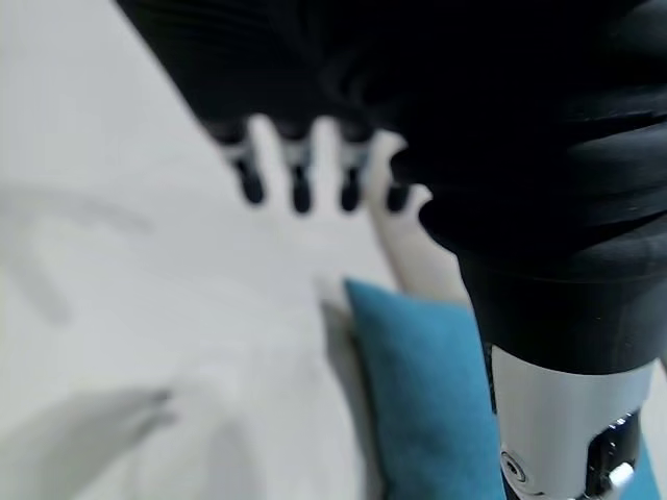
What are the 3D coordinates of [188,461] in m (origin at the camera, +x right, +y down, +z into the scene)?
(-0.110, 0.139, 0.236)

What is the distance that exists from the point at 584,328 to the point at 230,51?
100 millimetres

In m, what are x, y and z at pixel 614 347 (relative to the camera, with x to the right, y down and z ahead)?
(0.060, 0.017, 0.071)

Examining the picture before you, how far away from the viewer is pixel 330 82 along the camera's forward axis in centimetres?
7.2

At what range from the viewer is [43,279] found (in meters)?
0.232

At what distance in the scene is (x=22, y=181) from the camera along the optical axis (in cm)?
25.1

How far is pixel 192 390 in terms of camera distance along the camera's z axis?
26.1 cm

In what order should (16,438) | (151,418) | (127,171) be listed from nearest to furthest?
(16,438), (151,418), (127,171)

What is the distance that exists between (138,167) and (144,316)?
0.507 ft

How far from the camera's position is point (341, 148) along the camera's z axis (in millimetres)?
137

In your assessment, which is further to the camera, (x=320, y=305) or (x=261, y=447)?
(x=320, y=305)

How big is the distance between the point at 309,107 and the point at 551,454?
0.120 metres

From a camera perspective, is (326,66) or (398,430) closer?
(326,66)

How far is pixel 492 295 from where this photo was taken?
79 millimetres

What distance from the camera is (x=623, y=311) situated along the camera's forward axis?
0.068 metres

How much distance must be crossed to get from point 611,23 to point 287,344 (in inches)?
13.21

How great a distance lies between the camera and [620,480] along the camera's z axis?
3.75 inches

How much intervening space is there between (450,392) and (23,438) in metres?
0.335

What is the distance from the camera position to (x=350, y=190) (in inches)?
6.33

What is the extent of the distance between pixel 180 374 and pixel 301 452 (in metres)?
0.128

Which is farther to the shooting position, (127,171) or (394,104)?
(127,171)

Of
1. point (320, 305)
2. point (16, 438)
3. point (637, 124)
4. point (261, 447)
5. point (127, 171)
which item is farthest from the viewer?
point (320, 305)

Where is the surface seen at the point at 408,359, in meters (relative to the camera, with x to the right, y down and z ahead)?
(0.074, 0.101, 0.361)
